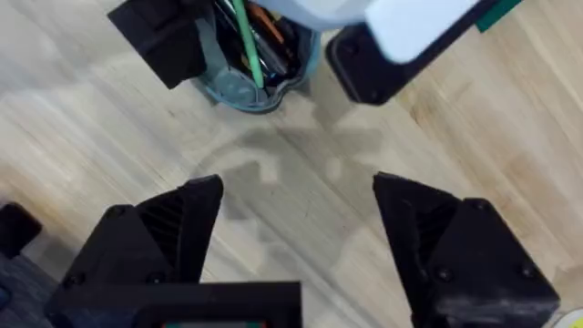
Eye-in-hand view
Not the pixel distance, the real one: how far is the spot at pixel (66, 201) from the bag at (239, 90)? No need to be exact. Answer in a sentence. The spot at pixel (66, 201) and the bag at (239, 90) are 25 centimetres apart.
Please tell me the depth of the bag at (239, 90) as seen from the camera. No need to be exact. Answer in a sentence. From the viewpoint of this photo, the bag at (239, 90) is 33 centimetres away.
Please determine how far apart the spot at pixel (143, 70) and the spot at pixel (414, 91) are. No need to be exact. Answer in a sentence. The estimated distance from the spot at pixel (414, 91) to the spot at pixel (143, 70) is 32 centimetres.
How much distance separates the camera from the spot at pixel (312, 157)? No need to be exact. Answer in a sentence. Judging by eye, the spot at pixel (312, 157) is 41 centimetres from the camera.
